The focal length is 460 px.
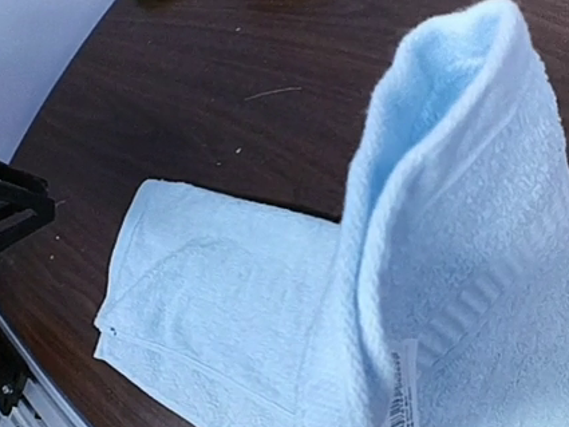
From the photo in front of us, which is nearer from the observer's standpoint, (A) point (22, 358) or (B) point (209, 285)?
(B) point (209, 285)

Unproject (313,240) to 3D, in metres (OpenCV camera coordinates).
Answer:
(0.022, 0.020, 0.334)

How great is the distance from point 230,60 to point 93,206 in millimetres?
208

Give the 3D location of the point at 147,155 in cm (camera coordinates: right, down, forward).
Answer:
(-13.8, -5.8, 44.3)

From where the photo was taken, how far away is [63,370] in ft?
1.312

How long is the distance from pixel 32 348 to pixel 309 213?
337 millimetres

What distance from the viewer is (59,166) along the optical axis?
0.505 m

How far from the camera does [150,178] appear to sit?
0.430 metres

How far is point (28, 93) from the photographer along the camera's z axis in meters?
0.598

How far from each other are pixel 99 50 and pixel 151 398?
1.484 feet

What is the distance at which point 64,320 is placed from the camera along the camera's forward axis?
419mm

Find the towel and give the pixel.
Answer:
[466, 242]

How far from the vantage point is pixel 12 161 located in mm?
565

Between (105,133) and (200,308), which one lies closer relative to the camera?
(200,308)

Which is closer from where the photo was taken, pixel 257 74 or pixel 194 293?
pixel 194 293

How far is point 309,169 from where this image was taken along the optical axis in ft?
1.186

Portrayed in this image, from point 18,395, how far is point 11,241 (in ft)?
0.854

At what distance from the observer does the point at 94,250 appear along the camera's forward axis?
43.1 cm
